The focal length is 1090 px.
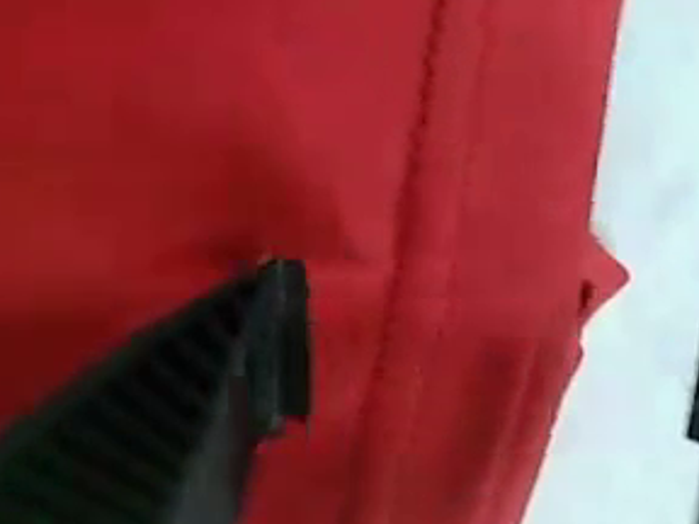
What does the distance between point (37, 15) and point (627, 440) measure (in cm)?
11.0

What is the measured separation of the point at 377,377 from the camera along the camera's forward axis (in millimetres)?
147

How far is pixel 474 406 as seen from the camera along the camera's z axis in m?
0.151

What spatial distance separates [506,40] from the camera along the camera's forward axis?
0.450ft

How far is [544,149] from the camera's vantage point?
0.470 ft

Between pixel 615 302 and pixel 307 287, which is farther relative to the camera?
pixel 615 302

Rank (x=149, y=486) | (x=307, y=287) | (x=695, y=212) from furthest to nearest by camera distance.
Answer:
(x=695, y=212)
(x=307, y=287)
(x=149, y=486)

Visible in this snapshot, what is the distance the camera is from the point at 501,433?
0.152 metres

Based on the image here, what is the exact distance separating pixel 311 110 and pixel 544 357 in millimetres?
47

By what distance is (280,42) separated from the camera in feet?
0.439

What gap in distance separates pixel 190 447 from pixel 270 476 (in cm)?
4.6

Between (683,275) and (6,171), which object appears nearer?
(6,171)

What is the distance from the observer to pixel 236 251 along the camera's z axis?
0.139m

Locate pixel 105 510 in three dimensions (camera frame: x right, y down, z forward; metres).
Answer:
(-0.020, 0.021, 0.095)

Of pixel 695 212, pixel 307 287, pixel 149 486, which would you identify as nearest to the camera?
pixel 149 486

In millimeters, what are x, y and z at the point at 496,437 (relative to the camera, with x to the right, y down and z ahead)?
(20, 24, 152)

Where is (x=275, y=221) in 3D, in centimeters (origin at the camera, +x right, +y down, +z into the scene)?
(-0.9, -0.5, 13.8)

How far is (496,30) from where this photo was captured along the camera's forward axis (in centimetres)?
13.6

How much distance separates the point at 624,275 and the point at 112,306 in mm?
73

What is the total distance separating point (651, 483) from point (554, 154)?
0.064 metres

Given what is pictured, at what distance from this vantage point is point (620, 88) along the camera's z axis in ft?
0.512

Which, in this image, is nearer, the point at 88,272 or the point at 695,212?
the point at 88,272

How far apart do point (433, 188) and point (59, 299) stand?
49 mm
